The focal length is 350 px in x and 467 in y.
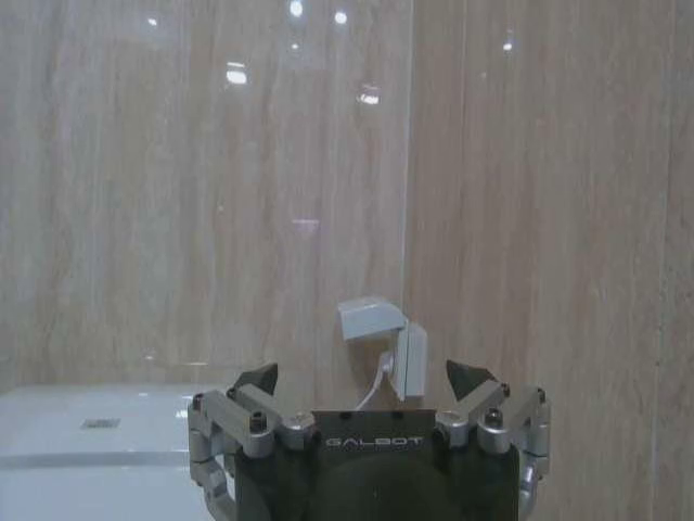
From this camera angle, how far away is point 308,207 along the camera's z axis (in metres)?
0.72

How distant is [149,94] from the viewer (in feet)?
2.23

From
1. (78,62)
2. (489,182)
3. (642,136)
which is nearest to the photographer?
(642,136)

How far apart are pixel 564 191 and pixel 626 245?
0.07 metres

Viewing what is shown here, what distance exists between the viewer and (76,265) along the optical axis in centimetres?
65.0

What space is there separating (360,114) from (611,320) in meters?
0.57

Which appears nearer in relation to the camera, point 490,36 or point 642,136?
point 642,136

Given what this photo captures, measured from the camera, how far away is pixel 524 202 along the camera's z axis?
37.5cm

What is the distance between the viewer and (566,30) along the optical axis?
1.052ft

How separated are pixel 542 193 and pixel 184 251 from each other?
617mm

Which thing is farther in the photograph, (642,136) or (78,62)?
(78,62)

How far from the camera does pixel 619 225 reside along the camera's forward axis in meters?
0.26

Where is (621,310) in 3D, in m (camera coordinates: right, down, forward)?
(0.196, 0.023, 0.258)

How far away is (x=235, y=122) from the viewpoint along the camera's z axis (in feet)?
2.31

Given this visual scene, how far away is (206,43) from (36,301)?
0.48 meters

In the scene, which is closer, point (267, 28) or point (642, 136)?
point (642, 136)

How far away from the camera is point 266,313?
698 mm

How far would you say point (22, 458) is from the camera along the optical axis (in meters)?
0.35

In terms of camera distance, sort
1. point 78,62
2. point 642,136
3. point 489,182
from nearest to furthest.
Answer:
point 642,136, point 489,182, point 78,62

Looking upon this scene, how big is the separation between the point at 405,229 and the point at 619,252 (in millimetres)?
487

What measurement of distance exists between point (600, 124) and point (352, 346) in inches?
20.35

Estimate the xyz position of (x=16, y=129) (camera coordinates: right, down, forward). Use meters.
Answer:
(-0.617, -0.191, 0.636)

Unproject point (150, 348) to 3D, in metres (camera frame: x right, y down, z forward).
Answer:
(-0.390, 0.114, 0.668)
